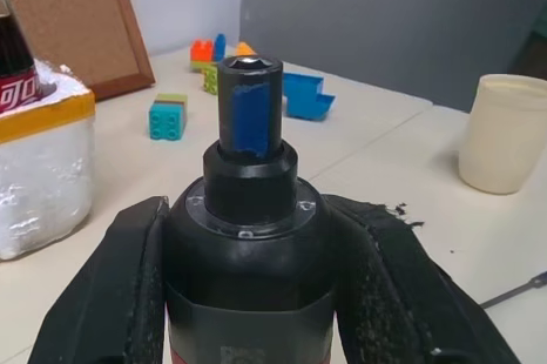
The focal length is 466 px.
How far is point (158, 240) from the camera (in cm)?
8.4
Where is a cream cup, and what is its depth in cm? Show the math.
Location: (511, 132)
Opposite edges: (490, 193), (527, 76)
Span in the image = √((527 - 490)² + (193 - 76)²) = 123 px
Real span ≈ 9.9 cm
Distance = focal length × real span / span in the image = 466 × 9.9 / 123 = 37.5 cm
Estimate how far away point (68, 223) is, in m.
0.319
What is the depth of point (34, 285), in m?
0.285
